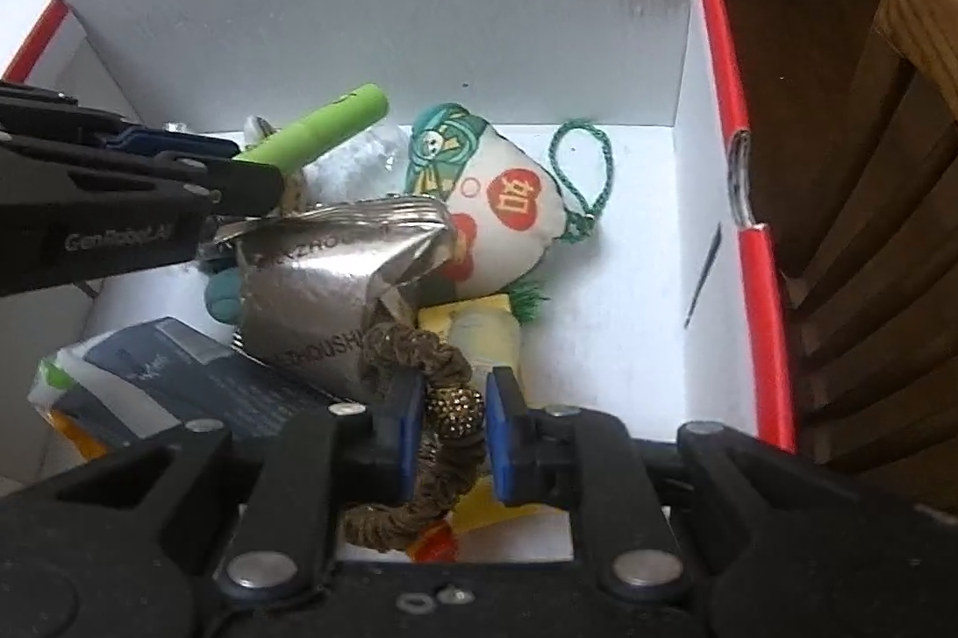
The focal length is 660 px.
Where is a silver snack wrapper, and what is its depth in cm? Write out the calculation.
Position in the image: (322, 273)
Endpoints: (253, 226), (413, 317)
Size in pixels = √((413 − 253)² + (317 − 226)²) = 184 px
Real size ≈ 6.3 cm
Distance from the camera = focal length × real size ÷ size in pixels = 660 × 6.3 ÷ 184 = 22.6 cm
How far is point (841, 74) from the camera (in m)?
1.237
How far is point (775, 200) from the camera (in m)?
1.116
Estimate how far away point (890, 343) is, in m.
0.877
